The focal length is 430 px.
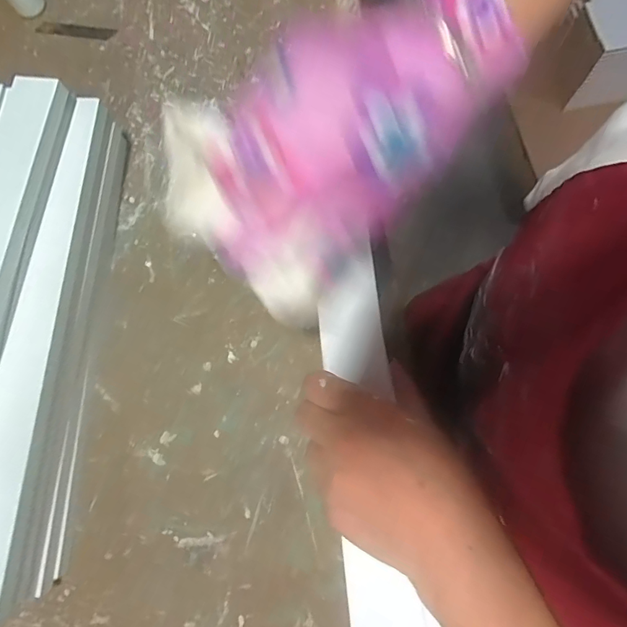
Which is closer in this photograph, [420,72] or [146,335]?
[420,72]

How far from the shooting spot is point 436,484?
218 millimetres

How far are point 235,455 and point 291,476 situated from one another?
55 millimetres

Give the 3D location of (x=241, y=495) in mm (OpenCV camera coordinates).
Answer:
(-65, 164, 389)

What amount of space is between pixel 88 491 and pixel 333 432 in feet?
0.924

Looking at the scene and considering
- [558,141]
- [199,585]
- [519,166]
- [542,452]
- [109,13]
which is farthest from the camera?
[558,141]

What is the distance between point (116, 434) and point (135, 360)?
2.79 inches

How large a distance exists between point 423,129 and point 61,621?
1.552 ft

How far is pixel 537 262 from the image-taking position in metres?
0.223

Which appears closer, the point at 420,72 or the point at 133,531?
the point at 420,72

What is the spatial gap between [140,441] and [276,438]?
12.7 centimetres

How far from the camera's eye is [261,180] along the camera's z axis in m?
0.187

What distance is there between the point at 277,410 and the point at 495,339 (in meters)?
0.222

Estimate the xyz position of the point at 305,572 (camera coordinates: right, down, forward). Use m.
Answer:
(-0.007, 0.223, 0.370)

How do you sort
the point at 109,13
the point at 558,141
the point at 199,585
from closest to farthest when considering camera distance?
the point at 199,585, the point at 109,13, the point at 558,141

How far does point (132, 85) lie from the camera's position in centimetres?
50.8

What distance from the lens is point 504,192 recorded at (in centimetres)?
139.3

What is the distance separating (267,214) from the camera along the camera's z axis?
0.187 m

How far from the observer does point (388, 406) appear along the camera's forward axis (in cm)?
23.9

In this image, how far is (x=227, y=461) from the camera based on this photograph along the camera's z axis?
396mm

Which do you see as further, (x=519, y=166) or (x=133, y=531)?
(x=519, y=166)

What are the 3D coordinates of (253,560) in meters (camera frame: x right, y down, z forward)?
(-0.053, 0.215, 0.374)

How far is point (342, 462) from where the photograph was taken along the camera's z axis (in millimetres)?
226
